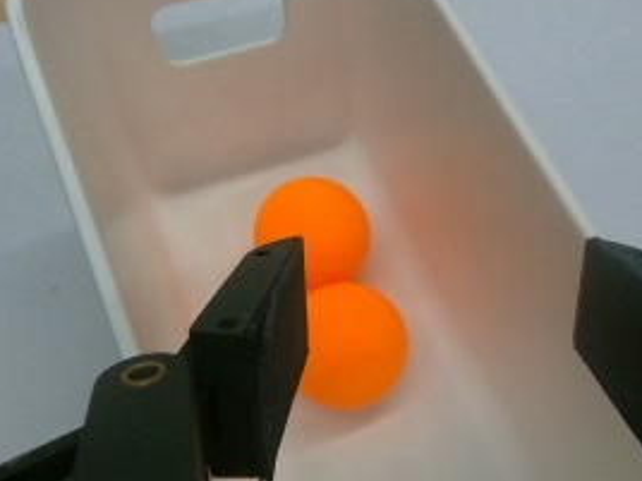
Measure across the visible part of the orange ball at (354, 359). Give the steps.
True size ~ 4.0 cm
Edges: (350, 407), (361, 285)
Size in pixels = sqrt((361 - 350)**2 + (407 - 285)**2) = 122 px
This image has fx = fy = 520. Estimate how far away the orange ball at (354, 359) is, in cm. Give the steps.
Distance from the camera = focal length * true size / size in pixels = 520 * 4.0 / 122 = 17.0 cm
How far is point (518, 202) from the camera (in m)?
0.131
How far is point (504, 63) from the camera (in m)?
0.260
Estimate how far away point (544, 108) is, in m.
0.252
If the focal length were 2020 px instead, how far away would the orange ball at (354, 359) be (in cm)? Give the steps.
Distance from the camera = focal length * true size / size in pixels = 2020 * 4.0 / 122 = 66.2 cm
